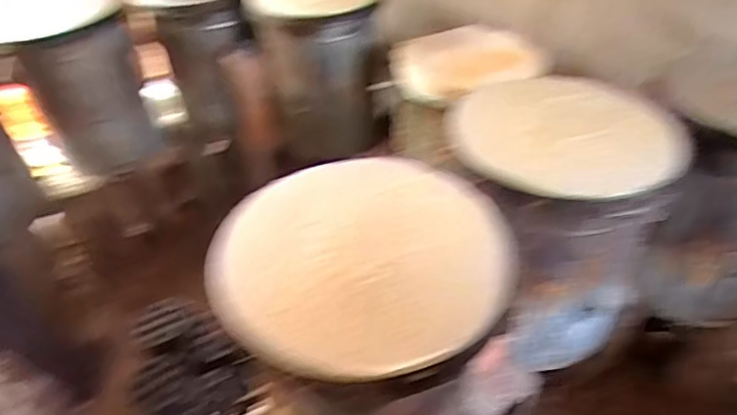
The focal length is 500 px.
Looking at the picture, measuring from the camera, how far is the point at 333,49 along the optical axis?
1480 mm

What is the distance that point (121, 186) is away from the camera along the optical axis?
5.559 feet

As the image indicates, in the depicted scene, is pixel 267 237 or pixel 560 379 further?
pixel 560 379

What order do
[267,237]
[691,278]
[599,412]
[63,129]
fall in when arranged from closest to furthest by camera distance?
[267,237] < [691,278] < [599,412] < [63,129]

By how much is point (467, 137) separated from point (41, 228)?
1496mm

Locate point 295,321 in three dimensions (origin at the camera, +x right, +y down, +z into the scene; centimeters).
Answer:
(-8.6, 13.5, 59.7)

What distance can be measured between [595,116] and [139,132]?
1.36m

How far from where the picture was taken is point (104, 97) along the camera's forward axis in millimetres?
1517

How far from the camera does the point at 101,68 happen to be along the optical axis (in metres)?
1.48

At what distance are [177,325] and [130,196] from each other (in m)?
1.08

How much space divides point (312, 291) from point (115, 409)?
1266mm

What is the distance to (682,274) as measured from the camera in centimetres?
108.9

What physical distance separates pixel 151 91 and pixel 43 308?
0.98 meters

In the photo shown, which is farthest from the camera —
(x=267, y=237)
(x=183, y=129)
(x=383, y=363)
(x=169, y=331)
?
(x=183, y=129)

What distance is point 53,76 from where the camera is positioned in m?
1.45

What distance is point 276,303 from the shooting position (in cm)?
61.2

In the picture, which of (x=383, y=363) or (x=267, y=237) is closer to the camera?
(x=383, y=363)

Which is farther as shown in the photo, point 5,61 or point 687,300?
point 5,61

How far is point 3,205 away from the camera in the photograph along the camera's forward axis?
1.41 meters

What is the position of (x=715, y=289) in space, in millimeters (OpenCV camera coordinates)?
(759, 179, 1100)

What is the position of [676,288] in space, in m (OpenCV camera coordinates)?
(0.684, 0.180, 1.117)

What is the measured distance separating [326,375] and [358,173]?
0.34 meters

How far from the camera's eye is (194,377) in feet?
2.52
